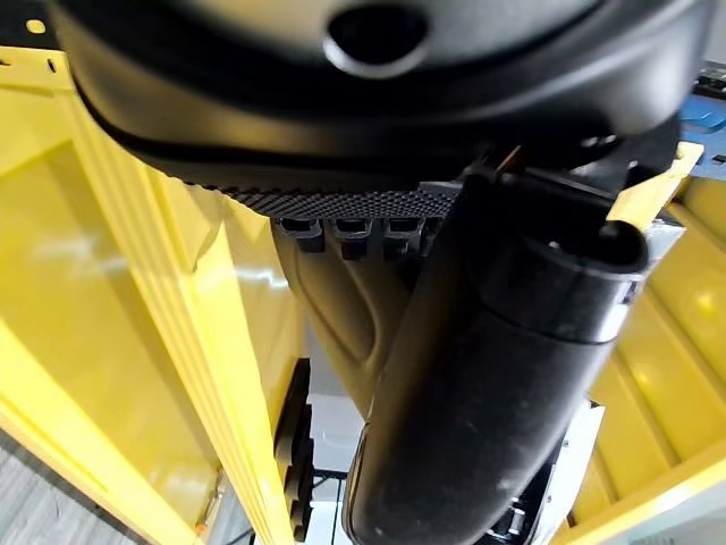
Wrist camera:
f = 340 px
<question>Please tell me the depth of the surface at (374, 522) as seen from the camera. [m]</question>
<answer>roughly 0.098 metres</answer>
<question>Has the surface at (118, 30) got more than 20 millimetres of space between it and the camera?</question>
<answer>yes</answer>
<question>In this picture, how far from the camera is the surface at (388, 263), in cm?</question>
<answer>roughly 12.4 centimetres</answer>
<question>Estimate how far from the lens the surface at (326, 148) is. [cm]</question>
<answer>roughly 6.2 centimetres</answer>
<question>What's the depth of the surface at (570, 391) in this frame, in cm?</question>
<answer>roughly 6.8 centimetres</answer>
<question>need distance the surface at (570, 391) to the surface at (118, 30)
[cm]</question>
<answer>roughly 9.6 centimetres</answer>
